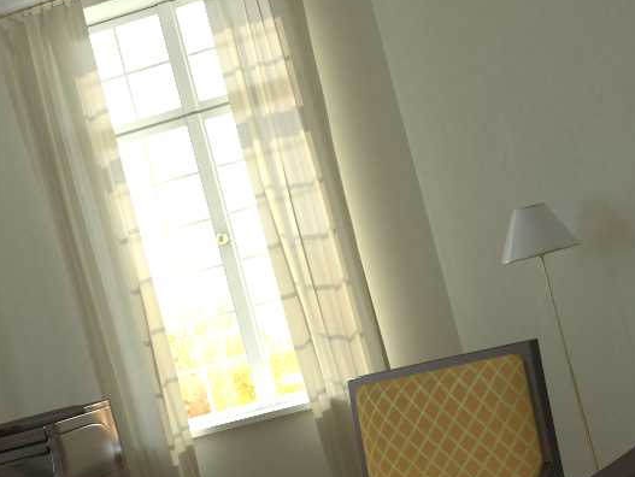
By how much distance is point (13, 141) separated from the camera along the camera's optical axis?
651 cm

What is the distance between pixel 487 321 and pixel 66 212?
248 cm

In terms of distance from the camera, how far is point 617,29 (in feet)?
15.4

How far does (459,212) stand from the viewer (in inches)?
226

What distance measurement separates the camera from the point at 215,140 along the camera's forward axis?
659 cm

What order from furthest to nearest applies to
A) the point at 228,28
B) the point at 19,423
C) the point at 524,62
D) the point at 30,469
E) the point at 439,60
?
the point at 228,28
the point at 439,60
the point at 524,62
the point at 19,423
the point at 30,469

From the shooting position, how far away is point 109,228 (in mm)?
6174

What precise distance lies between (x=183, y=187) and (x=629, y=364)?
2.98 metres

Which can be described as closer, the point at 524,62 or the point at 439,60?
the point at 524,62

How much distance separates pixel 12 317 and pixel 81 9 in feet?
6.06

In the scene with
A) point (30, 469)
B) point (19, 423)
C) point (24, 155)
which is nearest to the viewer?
point (30, 469)

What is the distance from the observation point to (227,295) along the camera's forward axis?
655 cm

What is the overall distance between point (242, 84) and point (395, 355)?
175cm

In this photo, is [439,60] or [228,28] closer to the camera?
[439,60]

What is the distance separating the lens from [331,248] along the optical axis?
591cm

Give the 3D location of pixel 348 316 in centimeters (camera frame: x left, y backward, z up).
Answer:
(-17, -586, -43)

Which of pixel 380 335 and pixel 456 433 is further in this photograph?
pixel 380 335

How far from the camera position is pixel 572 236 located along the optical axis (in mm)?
4784

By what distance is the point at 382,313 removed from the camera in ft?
19.8

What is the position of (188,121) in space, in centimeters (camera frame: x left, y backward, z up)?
(77, -659, 71)

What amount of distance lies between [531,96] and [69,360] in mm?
3127

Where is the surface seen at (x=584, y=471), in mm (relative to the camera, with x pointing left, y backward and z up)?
(-1355, -5285, -1182)

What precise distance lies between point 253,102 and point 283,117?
19cm
